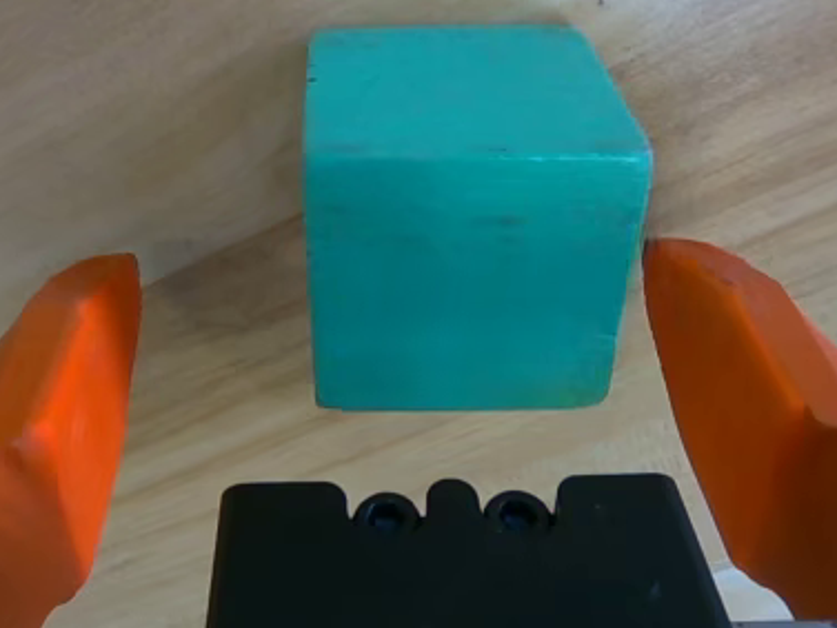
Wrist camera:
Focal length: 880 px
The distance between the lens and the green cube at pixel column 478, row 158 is 10 cm.
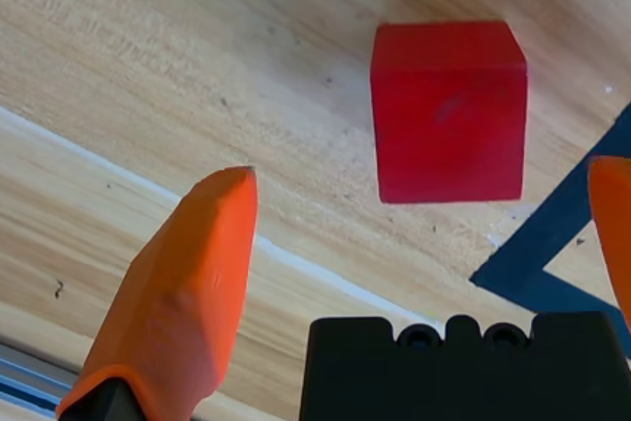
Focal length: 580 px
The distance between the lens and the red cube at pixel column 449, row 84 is 14 cm.
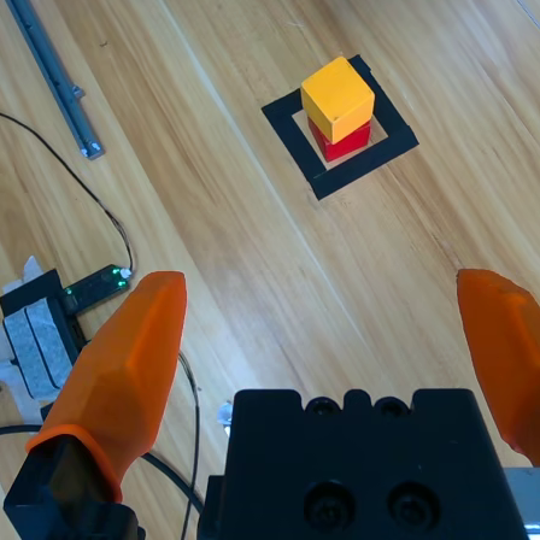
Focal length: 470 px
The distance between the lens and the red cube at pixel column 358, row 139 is 39 cm.
